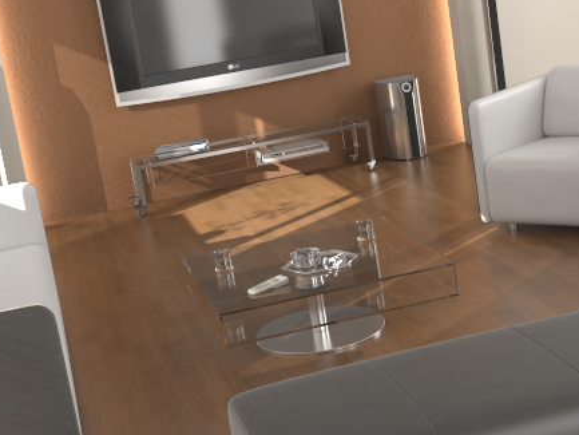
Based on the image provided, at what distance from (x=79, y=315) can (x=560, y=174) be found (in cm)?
233

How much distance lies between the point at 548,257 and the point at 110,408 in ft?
6.95

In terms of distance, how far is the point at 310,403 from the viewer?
10.3ft

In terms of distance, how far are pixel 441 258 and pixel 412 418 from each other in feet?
5.11

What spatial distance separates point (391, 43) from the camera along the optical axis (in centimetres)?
815

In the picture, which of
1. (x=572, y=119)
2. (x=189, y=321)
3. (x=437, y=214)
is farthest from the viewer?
(x=437, y=214)

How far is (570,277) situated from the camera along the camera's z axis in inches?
195

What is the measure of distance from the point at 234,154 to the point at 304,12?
3.47 ft

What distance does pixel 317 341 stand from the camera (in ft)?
15.2

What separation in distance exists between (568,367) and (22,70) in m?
5.31

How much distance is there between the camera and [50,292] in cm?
460

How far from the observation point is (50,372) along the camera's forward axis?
3384 mm

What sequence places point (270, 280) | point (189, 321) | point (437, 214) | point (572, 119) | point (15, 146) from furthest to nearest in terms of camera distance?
1. point (15, 146)
2. point (437, 214)
3. point (572, 119)
4. point (189, 321)
5. point (270, 280)

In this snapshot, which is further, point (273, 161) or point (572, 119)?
point (273, 161)

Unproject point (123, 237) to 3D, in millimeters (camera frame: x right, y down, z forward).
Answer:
(-983, 119, 7040)

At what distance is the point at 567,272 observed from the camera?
5.04 metres

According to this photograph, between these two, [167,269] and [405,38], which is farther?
[405,38]

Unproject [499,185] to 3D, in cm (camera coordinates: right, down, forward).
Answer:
(101, -15, 570)

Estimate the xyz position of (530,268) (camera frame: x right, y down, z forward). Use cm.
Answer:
(105, 22, 518)

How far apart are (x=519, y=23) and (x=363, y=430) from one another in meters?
5.63

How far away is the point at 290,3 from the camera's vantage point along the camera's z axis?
7.85 m

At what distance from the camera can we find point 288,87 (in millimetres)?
8038

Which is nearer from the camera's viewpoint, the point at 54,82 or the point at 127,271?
the point at 127,271
